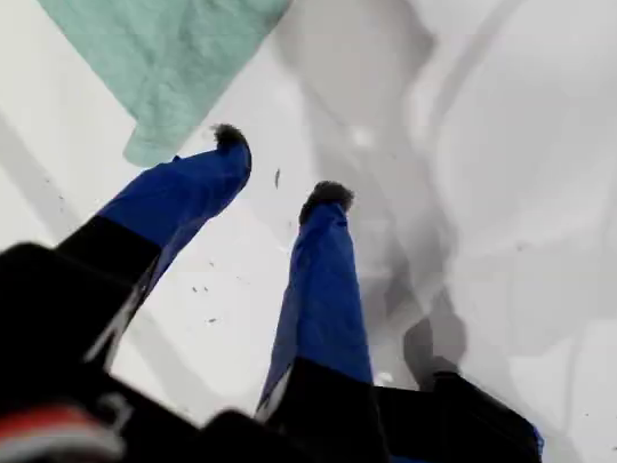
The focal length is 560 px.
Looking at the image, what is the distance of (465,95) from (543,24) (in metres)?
0.041

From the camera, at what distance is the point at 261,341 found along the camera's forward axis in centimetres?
37.7

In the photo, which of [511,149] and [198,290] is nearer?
[511,149]

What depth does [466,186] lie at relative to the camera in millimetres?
270

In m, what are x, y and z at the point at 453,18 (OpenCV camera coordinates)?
(0.063, -0.093, 0.249)

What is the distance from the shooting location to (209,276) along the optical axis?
14.40 inches

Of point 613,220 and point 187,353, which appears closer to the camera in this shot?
point 613,220

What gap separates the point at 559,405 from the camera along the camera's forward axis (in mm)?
290

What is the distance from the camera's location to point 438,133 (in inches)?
10.55

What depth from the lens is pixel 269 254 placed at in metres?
0.346

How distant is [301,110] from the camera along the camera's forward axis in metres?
0.302

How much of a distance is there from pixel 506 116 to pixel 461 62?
3.2cm

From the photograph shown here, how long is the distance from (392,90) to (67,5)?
0.601 feet

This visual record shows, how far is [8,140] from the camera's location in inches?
14.10

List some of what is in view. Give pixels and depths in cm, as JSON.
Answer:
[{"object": "tshirt", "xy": [158, 20], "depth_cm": 29.9}]

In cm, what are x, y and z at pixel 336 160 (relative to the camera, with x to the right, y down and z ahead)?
(1.5, -3.9, 30.9)

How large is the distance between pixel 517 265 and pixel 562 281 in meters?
0.021
